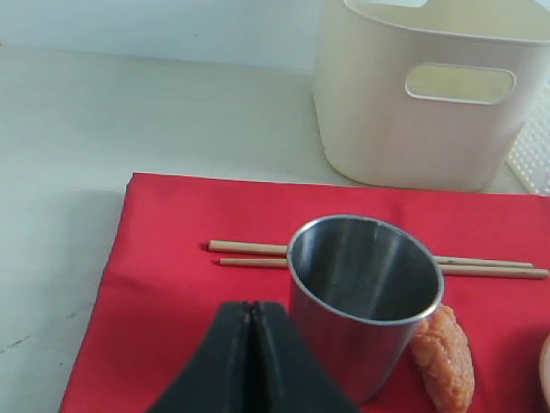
Q1. Pixel [253, 123] vs the steel cup @ [364, 287]: is the first one nearer the camera? Reply YES or NO.
A1. NO.

Q2. camera to pixel [195, 293] longer than camera to pixel [235, 84]? Reply YES or NO.
A2. NO.

Q3. What distance is pixel [420, 161] from the camera at (cm)? Roughly is fine. Answer in a sentence.
A3. Pixel [420, 161] appears at a camera distance of 46 centimeters.

Q4. Would you say pixel [253, 31] lies more than 100 centimeters from where the camera is? Reply YES or NO.
A4. NO.

